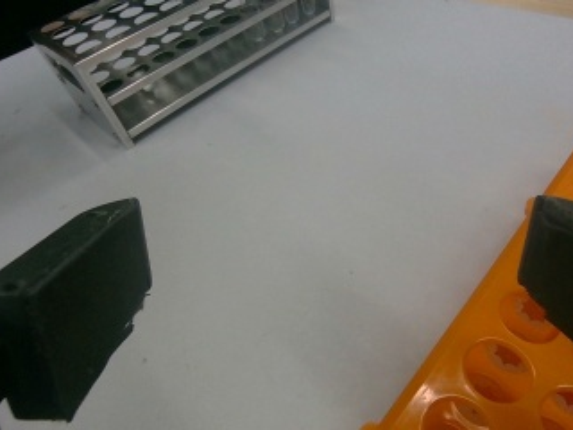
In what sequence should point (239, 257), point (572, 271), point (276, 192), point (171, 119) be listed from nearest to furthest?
1. point (572, 271)
2. point (239, 257)
3. point (276, 192)
4. point (171, 119)

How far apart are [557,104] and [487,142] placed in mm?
61

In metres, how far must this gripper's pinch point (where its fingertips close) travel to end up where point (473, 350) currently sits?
0.057

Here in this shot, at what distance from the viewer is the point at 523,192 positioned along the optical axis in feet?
0.689

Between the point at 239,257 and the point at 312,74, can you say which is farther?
the point at 312,74

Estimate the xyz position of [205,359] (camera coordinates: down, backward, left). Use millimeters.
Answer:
(68, -186, 38)

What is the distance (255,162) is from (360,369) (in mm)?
158

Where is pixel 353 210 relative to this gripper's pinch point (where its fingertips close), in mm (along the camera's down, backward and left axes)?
(-9, -116, -25)

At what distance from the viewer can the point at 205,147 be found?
29.6cm

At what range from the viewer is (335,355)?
0.174 metres

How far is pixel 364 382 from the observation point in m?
0.164

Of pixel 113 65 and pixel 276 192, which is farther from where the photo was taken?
pixel 113 65

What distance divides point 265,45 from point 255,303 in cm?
25.3

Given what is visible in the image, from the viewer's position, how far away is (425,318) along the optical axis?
0.578 feet

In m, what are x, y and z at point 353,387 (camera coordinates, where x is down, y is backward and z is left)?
(0.073, -0.164, -0.029)

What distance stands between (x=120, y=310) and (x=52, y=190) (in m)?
0.263

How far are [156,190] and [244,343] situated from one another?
0.136 m

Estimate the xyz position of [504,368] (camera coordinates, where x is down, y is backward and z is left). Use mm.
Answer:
(47, -115, -66)

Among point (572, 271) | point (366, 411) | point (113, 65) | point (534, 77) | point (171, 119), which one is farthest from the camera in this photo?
point (171, 119)

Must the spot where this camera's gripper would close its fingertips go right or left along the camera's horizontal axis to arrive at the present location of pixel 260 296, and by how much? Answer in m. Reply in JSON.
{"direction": "left", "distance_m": 0.028}

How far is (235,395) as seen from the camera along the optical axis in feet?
0.566

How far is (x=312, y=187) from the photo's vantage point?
247mm

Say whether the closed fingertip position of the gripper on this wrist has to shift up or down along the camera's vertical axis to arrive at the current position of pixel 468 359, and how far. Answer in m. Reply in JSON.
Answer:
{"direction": "down", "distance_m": 0.038}

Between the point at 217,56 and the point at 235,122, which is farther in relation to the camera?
the point at 217,56

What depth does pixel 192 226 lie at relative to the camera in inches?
9.65

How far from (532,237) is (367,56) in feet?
0.967

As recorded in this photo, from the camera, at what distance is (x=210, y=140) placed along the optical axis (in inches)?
11.81
